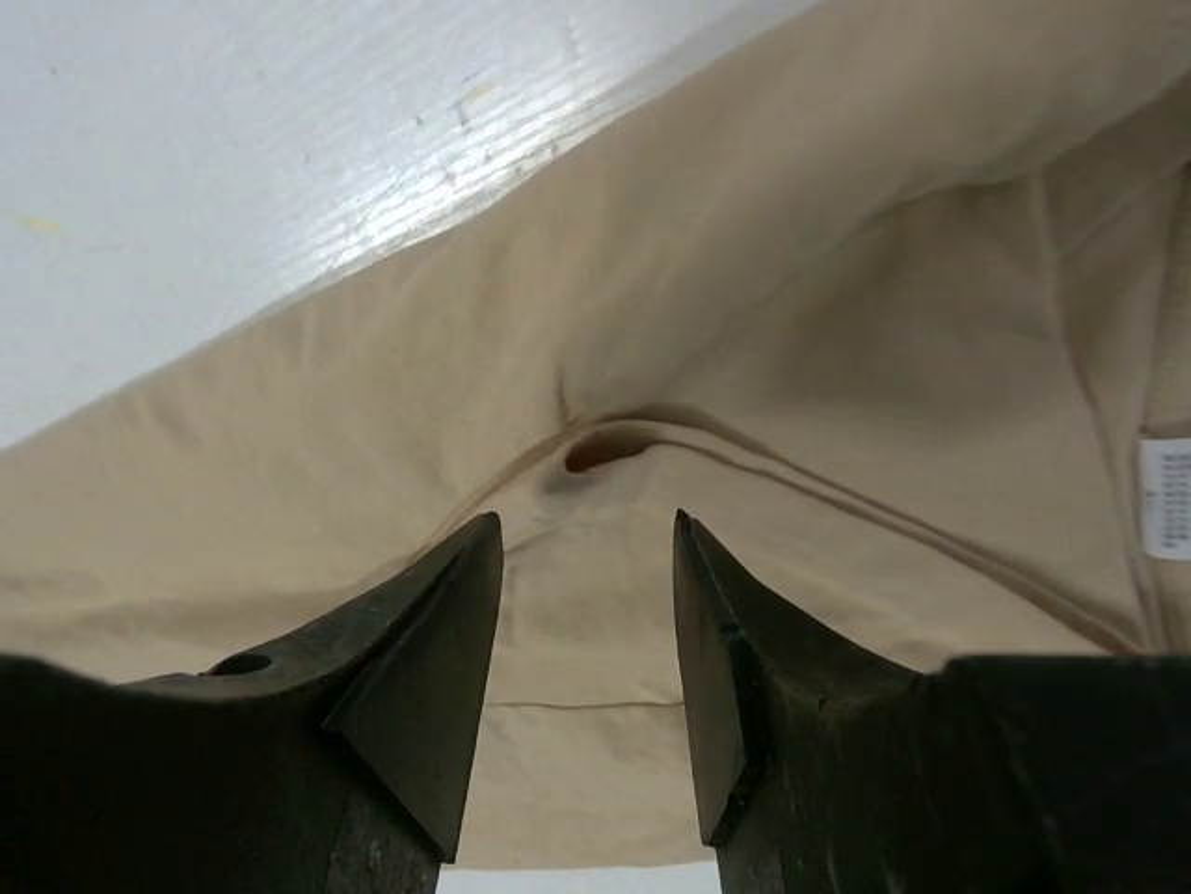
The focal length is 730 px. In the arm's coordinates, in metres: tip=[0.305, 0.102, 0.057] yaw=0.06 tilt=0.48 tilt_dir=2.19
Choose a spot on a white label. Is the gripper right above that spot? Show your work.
White label: pixel (1164, 457)
Going straight down, the gripper lands at: (631, 449)
Offset right in the picture ≈ 0.117 m
Offset up in the picture ≈ 0.010 m
Picture right, in the arm's axes = (cos(yaw), sin(yaw)) = (cos(0.06), sin(0.06)) = (0.998, 0.060)
Picture up, in the arm's axes = (-sin(yaw), cos(yaw)) = (-0.060, 0.998)
Move = offset right × picture right + offset up × picture up = 0.117 × (0.998, 0.060) + 0.010 × (-0.060, 0.998) = (0.116, 0.017) m
New position = tip + move = (0.305, 0.102) + (0.116, 0.017) = (0.421, 0.119) m
Length of the move = √(0.116² + 0.017²) = 0.117 m
Lined up (within 0.02 m)? 0.117 ≥ 0.02, so no
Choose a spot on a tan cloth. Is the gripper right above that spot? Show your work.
Tan cloth: pixel (849, 289)
Going straight down, the gripper lands at: (631, 449)
Offset right in the picture ≈ 0.047 m
Offset up in the picture ≈ 0.041 m
Picture right, in the arm's axes = (cos(yaw), sin(yaw)) = (cos(0.06), sin(0.06)) = (0.998, 0.060)
Picture up, in the arm's axes = (-sin(yaw), cos(yaw)) = (-0.060, 0.998)
Move = offset right × picture right + offset up × picture up = 0.047 × (0.998, 0.060) + 0.041 × (-0.060, 0.998) = (0.044, 0.044) m
New position = tip + move = (0.305, 0.102) + (0.044, 0.044) = (0.349, 0.146) m
Length of the move = √(0.044² + 0.044²) = 0.062 m
Lined up (within 0.02 m)? 0.062 ≥ 0.02, so no
